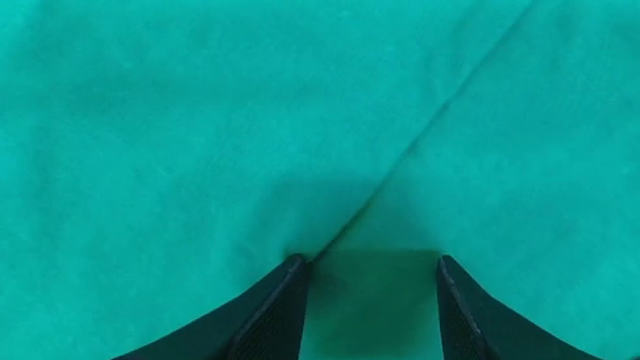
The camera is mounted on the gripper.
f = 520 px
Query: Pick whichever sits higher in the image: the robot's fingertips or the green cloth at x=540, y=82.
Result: the green cloth at x=540, y=82
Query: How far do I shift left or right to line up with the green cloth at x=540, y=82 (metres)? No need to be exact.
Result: right by 0.05 meters
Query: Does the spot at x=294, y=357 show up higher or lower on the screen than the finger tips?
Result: lower
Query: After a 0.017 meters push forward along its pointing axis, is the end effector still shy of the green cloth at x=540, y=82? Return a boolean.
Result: true
